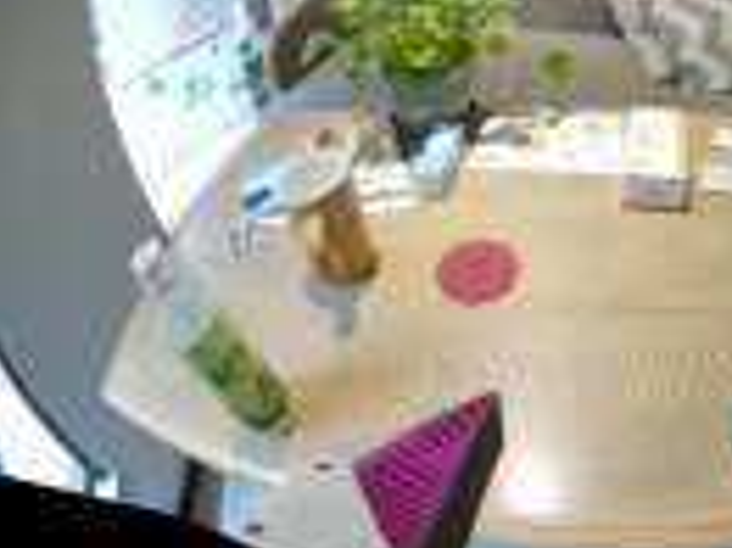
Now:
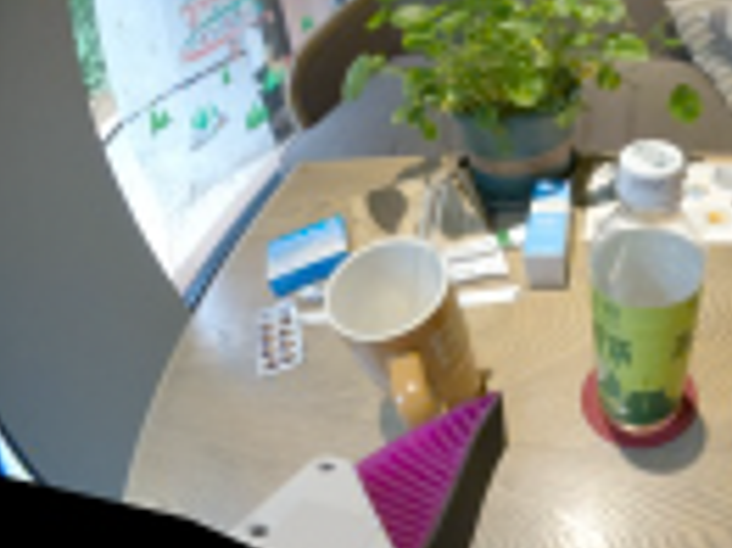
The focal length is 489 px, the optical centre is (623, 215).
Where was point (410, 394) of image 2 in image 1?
[313, 237]
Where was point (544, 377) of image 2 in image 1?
[416, 255]
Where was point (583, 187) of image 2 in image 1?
[477, 130]
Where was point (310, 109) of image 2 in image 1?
[285, 77]
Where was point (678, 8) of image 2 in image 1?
out of view
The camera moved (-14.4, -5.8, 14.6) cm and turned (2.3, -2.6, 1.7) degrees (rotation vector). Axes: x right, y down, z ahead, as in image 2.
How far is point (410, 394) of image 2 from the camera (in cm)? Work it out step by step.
In image 1: (313, 237)
Lens distortion: too large to triangulate
Estimated depth ≈ 24.3 cm
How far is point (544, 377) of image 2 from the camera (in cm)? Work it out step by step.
In image 1: (416, 255)
Lens distortion: too large to triangulate
Estimated depth ≈ 37.7 cm
